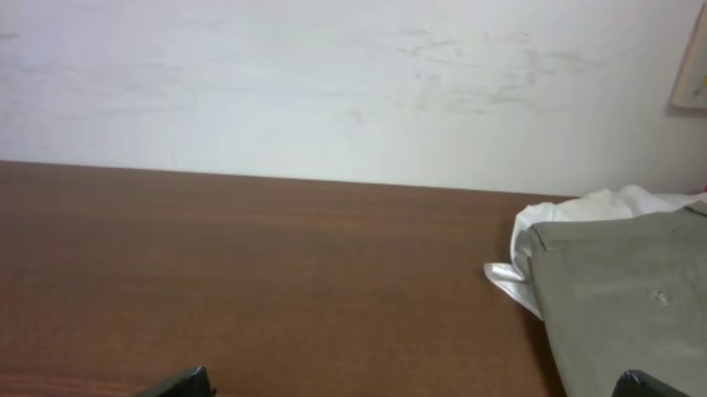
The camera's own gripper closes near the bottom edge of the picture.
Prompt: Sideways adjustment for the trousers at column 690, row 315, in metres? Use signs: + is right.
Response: +0.24

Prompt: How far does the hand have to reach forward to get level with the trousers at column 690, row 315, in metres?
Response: 0.23

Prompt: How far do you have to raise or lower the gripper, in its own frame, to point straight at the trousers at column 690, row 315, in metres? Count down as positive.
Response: +0.14

